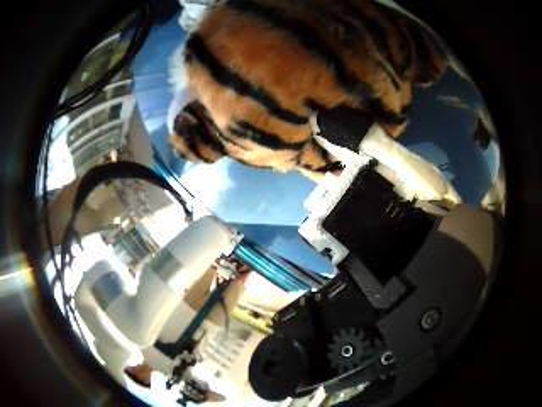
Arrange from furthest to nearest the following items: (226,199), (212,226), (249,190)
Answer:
(212,226), (226,199), (249,190)

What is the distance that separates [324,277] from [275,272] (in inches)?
4.95

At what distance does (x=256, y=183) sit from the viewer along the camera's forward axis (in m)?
0.13

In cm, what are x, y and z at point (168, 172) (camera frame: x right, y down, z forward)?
(-27.5, -7.7, 28.9)

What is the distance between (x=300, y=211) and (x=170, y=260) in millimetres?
223

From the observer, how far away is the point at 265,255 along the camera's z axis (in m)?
0.28

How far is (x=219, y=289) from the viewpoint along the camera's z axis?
0.63 metres

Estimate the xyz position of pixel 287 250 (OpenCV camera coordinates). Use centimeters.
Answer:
(2.3, 6.7, 16.8)

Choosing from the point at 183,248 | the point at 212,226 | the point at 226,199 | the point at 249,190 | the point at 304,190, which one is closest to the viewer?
the point at 304,190

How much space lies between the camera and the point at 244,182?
13.2 centimetres

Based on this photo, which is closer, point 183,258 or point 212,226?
point 183,258

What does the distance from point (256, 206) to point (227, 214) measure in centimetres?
6.0

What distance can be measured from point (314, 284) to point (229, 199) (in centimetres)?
28.1

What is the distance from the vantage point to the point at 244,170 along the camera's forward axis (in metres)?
0.12

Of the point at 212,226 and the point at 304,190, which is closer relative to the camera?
the point at 304,190

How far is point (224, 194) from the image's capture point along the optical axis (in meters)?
0.16

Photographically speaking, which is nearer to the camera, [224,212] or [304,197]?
[304,197]

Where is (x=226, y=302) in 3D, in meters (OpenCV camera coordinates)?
(-0.257, 0.600, 0.607)

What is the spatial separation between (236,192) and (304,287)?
0.32m

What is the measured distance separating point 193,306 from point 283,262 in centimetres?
71.9

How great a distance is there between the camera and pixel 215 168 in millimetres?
139

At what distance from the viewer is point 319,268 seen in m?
0.16

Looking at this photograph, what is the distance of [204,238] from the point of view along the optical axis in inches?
8.81
